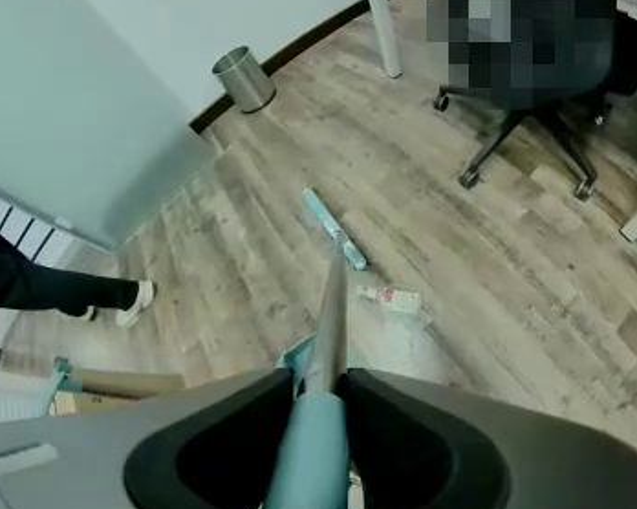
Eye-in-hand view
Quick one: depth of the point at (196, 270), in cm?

Its depth is about 112.3 cm.

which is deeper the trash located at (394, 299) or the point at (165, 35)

The point at (165, 35) is more distant.

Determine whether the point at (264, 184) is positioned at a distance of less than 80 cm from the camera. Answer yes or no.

no

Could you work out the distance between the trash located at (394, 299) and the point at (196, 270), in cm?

It comes to 81.7 cm.

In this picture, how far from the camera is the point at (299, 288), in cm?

I'd say 91.9 cm.

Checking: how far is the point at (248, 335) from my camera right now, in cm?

The depth is 92.6 cm.

